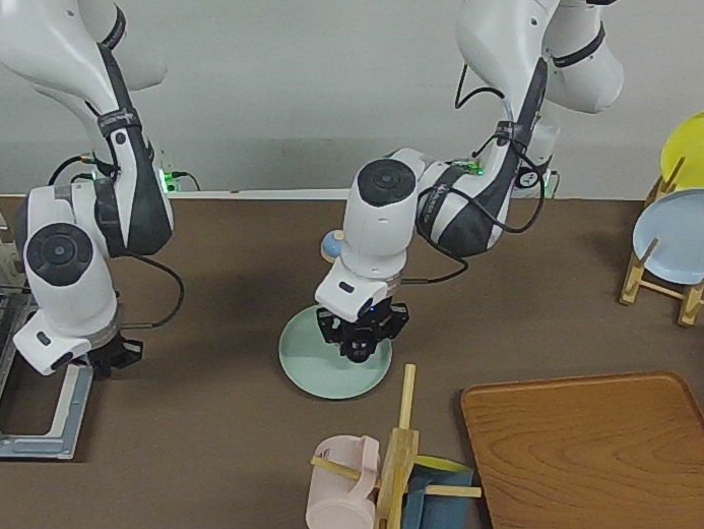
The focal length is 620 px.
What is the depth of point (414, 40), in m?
1.635
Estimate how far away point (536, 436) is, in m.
0.946
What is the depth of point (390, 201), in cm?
70.9
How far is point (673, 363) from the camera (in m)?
1.032
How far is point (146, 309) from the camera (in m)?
1.083
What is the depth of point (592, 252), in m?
1.171
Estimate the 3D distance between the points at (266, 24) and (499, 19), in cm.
99.9
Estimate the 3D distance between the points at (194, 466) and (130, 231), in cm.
36.4
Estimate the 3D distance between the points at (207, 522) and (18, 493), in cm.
27.4
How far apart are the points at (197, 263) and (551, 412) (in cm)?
65.5
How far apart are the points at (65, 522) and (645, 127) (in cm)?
189.5
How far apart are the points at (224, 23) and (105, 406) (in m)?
1.086
